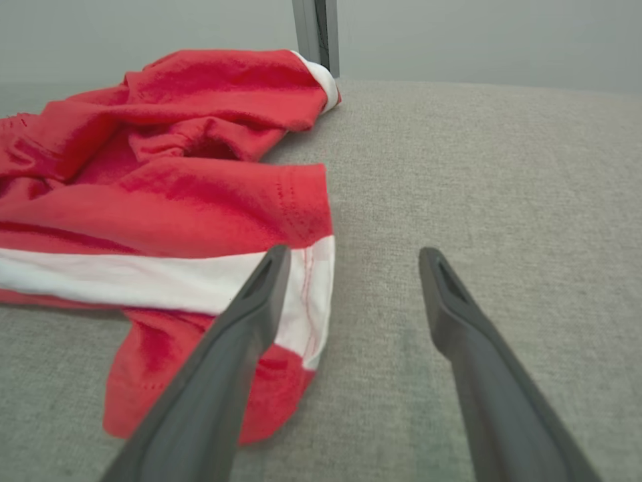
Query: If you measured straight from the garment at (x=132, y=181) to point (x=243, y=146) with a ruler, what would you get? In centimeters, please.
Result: 5.4 centimeters or so.
